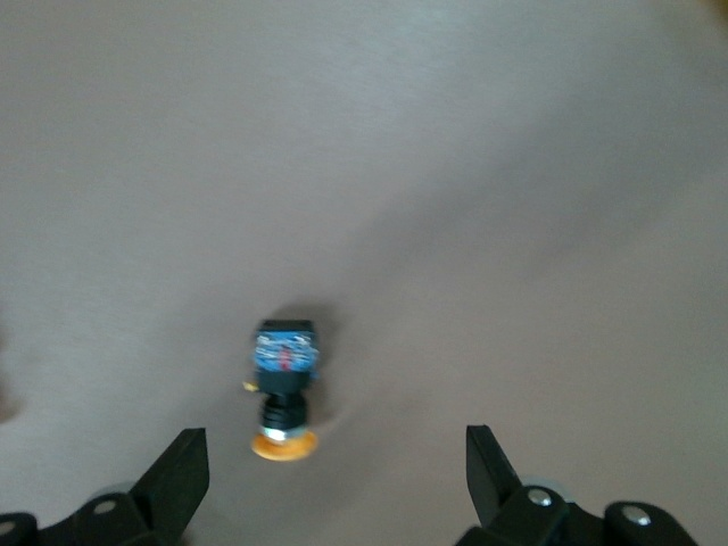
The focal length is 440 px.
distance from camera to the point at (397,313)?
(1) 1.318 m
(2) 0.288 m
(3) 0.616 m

2

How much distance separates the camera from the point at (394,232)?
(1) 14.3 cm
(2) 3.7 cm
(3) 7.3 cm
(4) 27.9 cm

4

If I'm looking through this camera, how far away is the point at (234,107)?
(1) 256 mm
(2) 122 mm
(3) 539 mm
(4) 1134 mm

1

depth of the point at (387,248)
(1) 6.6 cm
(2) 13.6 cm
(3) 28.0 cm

3

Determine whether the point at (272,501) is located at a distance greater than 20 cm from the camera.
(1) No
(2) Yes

2

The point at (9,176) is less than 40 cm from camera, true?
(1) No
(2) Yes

2

